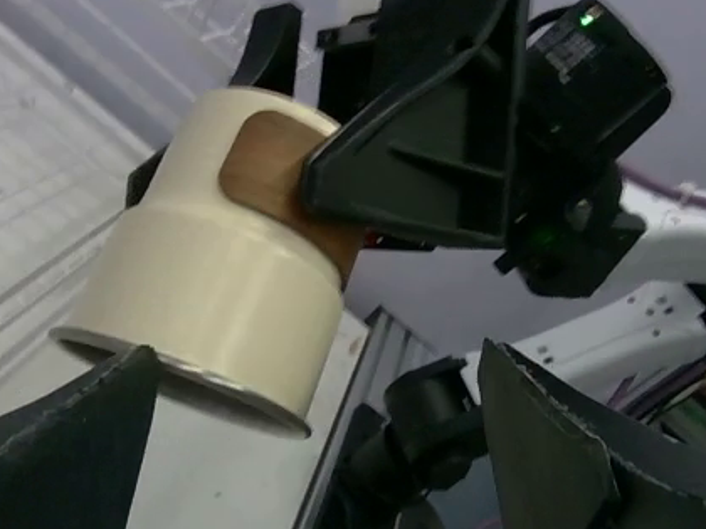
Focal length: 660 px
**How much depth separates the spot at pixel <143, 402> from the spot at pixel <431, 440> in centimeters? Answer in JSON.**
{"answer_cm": 36.2}

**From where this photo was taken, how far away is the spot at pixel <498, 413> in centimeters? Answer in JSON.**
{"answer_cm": 12.9}

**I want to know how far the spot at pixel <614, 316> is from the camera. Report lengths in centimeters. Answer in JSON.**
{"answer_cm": 52.7}

